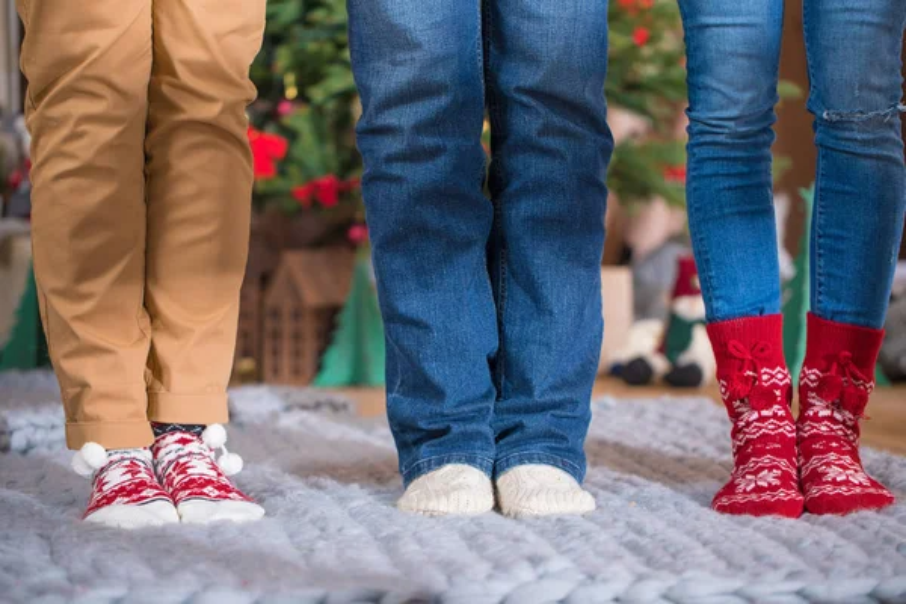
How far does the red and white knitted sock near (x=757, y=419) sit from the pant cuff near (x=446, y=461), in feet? 1.1 feet
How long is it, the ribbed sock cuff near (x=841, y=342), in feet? 0.3 feet
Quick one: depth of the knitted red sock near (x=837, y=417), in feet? 6.1 feet
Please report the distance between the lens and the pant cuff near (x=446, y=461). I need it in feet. 6.0 feet
